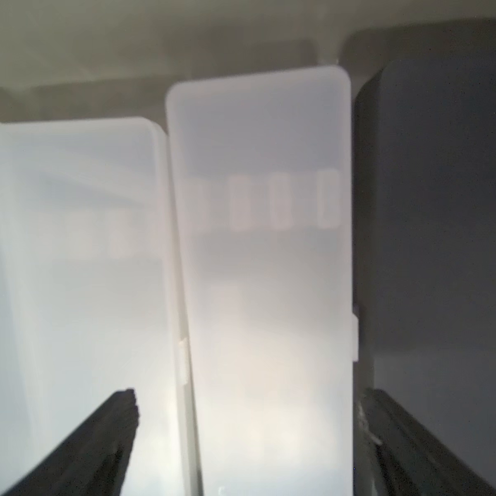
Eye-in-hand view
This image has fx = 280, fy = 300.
is the black case at (471,214) left of the jaws
1. No 2. Yes
1
Which direction along the image's vertical axis must the gripper shift to point at the black case at (471,214)?
1. up 2. down
1
Looking down the gripper's axis, how far ahead of the tips is the black case at (471,214)?
1. 2.5 centimetres 2. 4.4 centimetres
2
